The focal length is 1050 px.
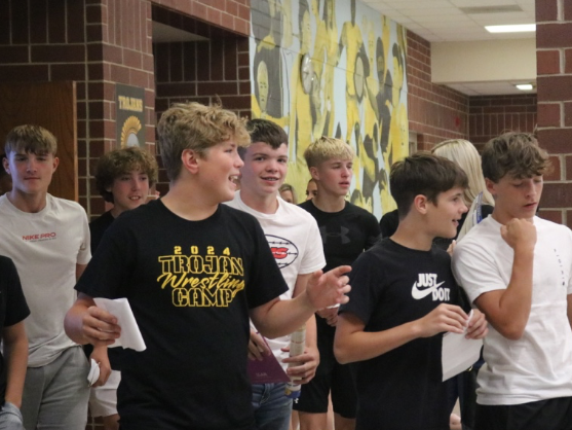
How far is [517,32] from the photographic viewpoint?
14497 millimetres

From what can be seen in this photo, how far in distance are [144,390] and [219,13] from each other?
5633 millimetres

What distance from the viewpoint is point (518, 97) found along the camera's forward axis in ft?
62.4

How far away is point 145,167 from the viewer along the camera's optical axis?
4.91 meters

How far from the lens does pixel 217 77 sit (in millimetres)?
8633

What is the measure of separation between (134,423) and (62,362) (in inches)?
68.5

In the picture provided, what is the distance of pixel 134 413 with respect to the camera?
272 cm

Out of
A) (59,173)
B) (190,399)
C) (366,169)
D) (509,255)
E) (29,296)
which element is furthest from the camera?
(366,169)

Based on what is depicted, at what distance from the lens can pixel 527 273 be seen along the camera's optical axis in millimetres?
3199

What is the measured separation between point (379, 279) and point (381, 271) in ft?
0.09

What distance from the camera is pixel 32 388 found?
4308 mm

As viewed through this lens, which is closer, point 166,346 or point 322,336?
point 166,346

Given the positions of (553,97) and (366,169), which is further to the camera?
(366,169)

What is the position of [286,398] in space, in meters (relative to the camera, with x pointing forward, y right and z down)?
(4.02, 0.00, 0.70)

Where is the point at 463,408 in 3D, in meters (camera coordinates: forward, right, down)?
(3.88, 0.66, 0.72)

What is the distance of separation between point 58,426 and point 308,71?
6430mm

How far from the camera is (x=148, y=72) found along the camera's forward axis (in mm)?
6776

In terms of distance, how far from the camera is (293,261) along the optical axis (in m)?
3.97

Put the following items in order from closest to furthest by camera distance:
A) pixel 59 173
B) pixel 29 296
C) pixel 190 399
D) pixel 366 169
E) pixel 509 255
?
1. pixel 190 399
2. pixel 509 255
3. pixel 29 296
4. pixel 59 173
5. pixel 366 169

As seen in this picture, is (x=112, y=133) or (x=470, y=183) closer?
(x=470, y=183)

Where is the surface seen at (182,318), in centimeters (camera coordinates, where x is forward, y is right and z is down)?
(273, -27, 27)

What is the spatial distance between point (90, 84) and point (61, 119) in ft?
0.94

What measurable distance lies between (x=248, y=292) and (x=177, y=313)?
0.95ft
